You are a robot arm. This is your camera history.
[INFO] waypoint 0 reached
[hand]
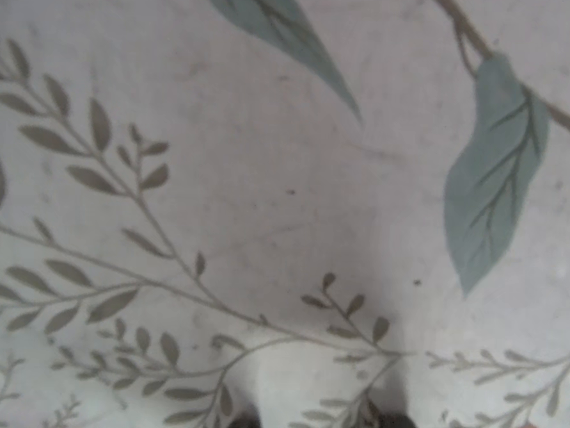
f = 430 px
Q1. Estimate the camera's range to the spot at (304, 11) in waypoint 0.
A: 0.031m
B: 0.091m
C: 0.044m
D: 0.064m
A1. D

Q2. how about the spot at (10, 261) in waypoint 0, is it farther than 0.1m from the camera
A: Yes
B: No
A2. B

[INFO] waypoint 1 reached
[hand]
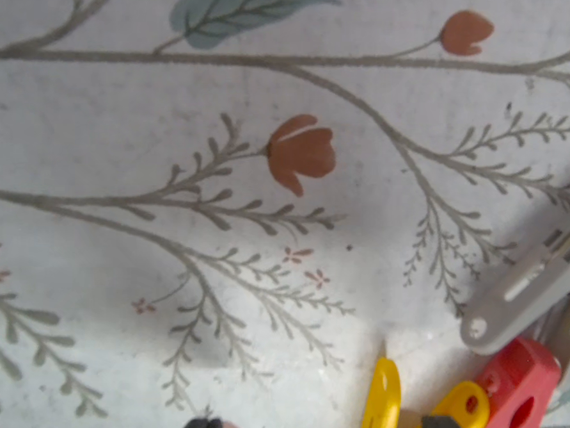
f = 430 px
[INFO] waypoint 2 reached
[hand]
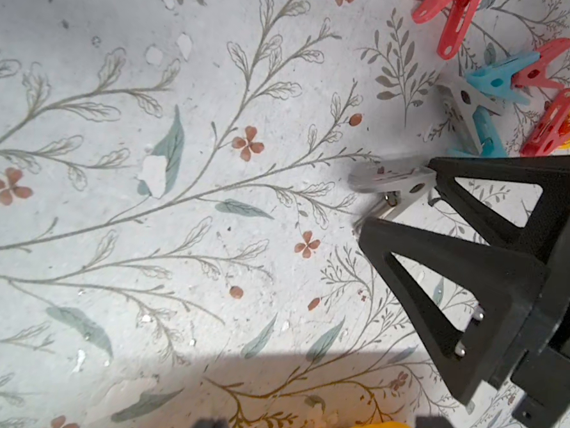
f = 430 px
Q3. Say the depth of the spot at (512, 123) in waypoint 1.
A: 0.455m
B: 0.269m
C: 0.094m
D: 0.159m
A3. C

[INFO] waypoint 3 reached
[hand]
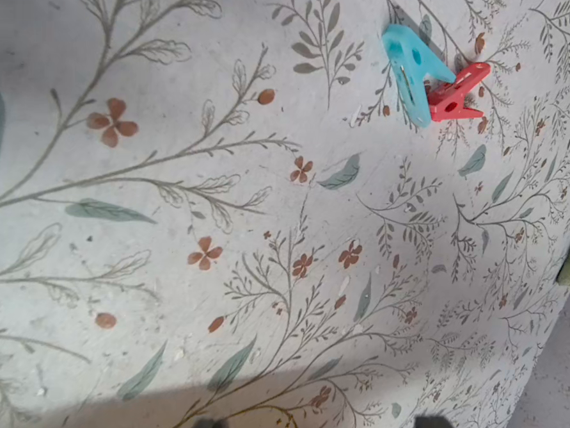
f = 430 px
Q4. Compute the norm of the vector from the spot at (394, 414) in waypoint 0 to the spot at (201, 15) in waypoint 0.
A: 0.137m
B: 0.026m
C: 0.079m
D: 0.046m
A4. C

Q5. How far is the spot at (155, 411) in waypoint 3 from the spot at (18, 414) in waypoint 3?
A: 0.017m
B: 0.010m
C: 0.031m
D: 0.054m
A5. D

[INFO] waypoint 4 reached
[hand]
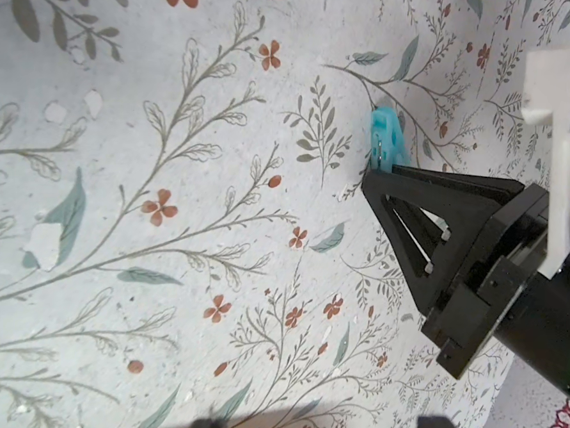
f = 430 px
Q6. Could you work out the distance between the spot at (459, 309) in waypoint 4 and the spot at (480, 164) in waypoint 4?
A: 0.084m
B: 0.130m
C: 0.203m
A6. C

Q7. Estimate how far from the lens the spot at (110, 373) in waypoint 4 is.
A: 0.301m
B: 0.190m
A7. B

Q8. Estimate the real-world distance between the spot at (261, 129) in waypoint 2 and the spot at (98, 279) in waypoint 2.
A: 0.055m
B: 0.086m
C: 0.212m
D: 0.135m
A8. B

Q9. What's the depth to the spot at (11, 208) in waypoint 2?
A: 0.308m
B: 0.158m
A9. B

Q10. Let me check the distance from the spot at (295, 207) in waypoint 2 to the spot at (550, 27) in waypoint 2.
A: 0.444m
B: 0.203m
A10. B

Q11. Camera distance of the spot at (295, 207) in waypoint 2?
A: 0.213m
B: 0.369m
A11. A

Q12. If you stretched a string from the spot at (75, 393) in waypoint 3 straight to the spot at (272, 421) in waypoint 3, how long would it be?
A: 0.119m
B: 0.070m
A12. A

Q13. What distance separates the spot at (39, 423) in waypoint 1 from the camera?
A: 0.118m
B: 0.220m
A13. A

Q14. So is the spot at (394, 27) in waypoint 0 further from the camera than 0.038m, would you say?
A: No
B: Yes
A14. B

